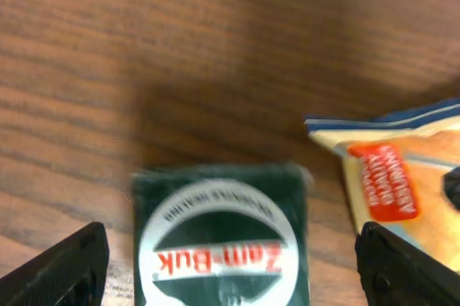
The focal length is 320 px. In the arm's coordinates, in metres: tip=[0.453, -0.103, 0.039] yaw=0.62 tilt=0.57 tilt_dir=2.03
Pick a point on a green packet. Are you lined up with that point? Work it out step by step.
Green packet: at (222, 223)
Where the gripper would land: (221, 228)
Gap right in the image ≈ 0.001 m
Gap up in the image ≈ 0.002 m
Image right, in the arm's axes = (cos(yaw), sin(yaw)) = (cos(0.62), sin(0.62)) = (0.814, 0.581)
Image up, in the arm's axes = (-sin(yaw), cos(yaw)) = (-0.581, 0.814)
Move = gap right · image right + gap up · image up = 0.001 · (0.814, 0.581) + 0.002 · (-0.581, 0.814) = (0.000, 0.002) m
New position = tip + move = (0.453, -0.103) + (0.000, 0.002) = (0.453, -0.101) m
Distance to move = √(0.000² + 0.002²) = 0.002 m
Lined up (within 0.02 m)? 0.002 < 0.02, so yes
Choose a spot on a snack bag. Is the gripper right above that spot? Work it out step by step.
Snack bag: at (444, 160)
Where the gripper would land: (221, 228)
Gap right in the image ≈ 0.074 m
Gap up in the image ≈ 0.025 m
Image right, in the arm's axes = (cos(yaw), sin(yaw)) = (cos(0.62), sin(0.62)) = (0.814, 0.581)
Image up, in the arm's axes = (-sin(yaw), cos(yaw)) = (-0.581, 0.814)
Move = gap right · image right + gap up · image up = 0.074 · (0.814, 0.581) + 0.025 · (-0.581, 0.814) = (0.046, 0.063) m
New position = tip + move = (0.453, -0.103) + (0.046, 0.063) = (0.499, -0.040) m
Distance to move = √(0.046² + 0.063²) = 0.078 m
Lined up (within 0.02 m)? 0.078 ≥ 0.02, so no
